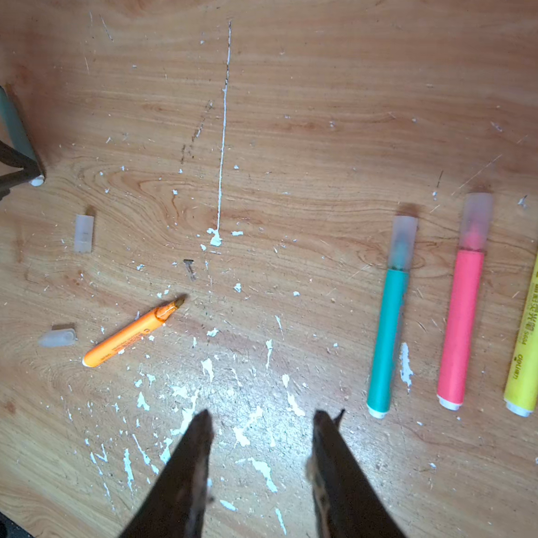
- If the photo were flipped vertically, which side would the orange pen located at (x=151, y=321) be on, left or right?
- left
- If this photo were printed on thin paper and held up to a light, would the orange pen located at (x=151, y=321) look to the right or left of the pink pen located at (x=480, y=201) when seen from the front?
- left
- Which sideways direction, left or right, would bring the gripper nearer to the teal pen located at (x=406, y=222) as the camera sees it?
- right
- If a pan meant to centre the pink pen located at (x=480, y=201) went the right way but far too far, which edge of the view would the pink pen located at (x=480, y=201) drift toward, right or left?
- left
